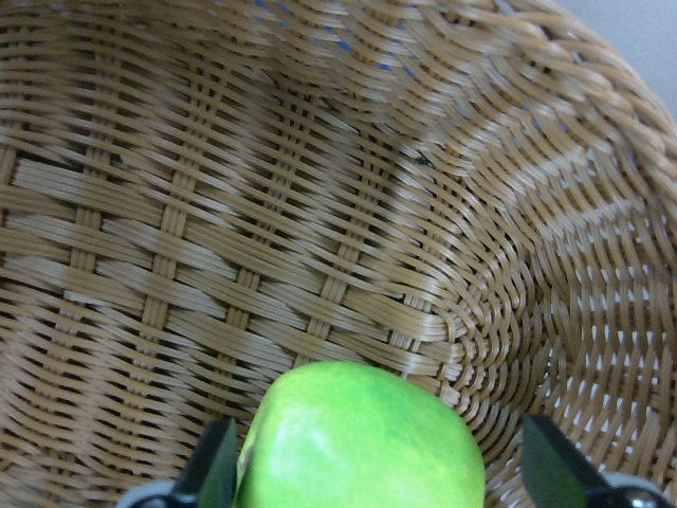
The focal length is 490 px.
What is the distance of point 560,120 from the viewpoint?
0.159 meters

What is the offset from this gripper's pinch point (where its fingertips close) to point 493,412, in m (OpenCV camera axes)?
(0.052, 0.008, 0.046)

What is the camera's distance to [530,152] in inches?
6.83

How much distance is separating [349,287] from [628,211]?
4.07 inches

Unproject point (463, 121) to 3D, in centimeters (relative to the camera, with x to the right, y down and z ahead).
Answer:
(4.2, -4.6, 17.4)

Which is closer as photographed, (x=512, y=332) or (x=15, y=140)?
(x=15, y=140)

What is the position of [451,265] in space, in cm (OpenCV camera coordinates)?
(4.3, 0.6, 19.9)

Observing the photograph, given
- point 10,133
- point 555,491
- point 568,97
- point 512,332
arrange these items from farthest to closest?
point 512,332 > point 10,133 > point 568,97 > point 555,491

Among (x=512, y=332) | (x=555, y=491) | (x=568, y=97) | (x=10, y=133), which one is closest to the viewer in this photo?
(x=555, y=491)

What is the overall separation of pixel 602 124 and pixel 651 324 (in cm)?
7.5

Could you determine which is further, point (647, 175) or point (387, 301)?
point (387, 301)

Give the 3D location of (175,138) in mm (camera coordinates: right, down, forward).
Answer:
(-64, -42, 184)

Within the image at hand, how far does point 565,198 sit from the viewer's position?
0.179 meters

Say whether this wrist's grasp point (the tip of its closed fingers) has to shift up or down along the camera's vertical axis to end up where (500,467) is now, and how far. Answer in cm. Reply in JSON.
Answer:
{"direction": "down", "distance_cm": 3.2}

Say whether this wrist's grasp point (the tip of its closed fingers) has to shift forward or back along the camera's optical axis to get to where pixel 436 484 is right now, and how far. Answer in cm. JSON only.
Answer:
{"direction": "back", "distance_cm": 1.8}

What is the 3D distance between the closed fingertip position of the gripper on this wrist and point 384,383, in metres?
0.016

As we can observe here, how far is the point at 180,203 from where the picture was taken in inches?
7.25

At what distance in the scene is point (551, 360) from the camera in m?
0.204

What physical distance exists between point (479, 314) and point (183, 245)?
0.121 m

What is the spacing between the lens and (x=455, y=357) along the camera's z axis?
20.2 centimetres

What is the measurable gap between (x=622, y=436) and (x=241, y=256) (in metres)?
0.157

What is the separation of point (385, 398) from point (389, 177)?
0.087 m

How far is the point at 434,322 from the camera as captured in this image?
0.199 meters

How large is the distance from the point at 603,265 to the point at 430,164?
0.075 m

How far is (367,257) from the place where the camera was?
0.643 feet

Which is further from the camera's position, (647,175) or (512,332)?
(512,332)

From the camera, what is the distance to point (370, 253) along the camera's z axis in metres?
0.194
